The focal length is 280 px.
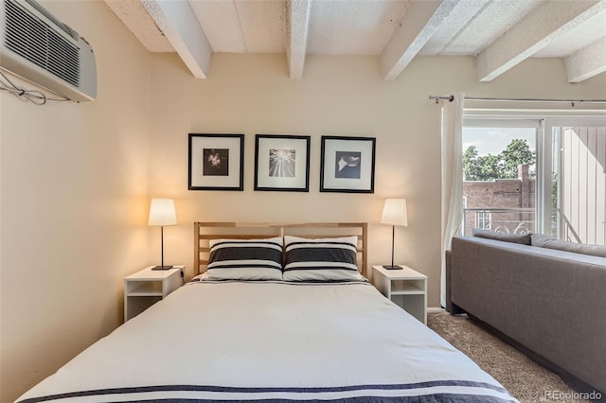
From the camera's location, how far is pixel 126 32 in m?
2.37

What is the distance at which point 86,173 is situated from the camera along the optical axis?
193 centimetres

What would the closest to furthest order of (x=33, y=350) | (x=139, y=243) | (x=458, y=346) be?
1. (x=33, y=350)
2. (x=458, y=346)
3. (x=139, y=243)

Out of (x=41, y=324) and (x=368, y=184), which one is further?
(x=368, y=184)

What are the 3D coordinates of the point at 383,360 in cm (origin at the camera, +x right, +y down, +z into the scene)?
(32, 63, 110)

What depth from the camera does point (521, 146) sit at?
3104 mm

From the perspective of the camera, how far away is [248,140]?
2816 mm

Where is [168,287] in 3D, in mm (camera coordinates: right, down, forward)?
(-1140, 724, 2373)

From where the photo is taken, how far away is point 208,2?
2.10 meters

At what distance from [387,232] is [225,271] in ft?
5.36

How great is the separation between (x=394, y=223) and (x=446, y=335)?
3.30 feet

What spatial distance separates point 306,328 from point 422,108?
2.50 meters

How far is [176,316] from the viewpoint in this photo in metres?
1.58

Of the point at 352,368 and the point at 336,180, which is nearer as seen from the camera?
the point at 352,368

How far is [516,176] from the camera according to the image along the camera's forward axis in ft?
10.2

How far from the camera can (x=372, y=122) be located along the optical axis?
287 cm

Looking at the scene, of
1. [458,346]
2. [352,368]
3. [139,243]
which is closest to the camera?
[352,368]

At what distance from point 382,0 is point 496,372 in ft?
8.86

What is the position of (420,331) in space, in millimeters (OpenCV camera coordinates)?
(588, 649, 1400)

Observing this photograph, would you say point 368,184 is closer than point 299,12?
No

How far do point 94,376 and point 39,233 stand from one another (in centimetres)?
102

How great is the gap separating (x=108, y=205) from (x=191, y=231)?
793 millimetres

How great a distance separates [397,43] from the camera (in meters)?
2.44
